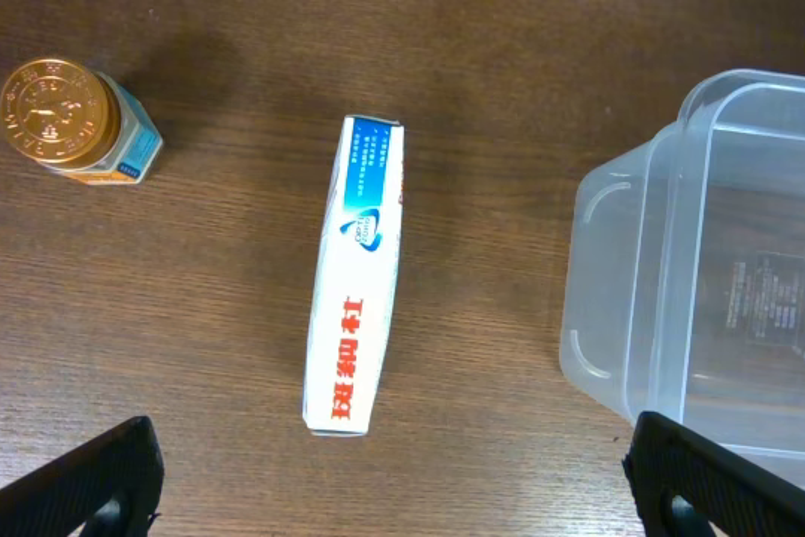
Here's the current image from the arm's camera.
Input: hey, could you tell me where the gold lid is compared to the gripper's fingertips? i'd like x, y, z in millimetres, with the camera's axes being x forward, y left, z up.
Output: (77, 122, 92)
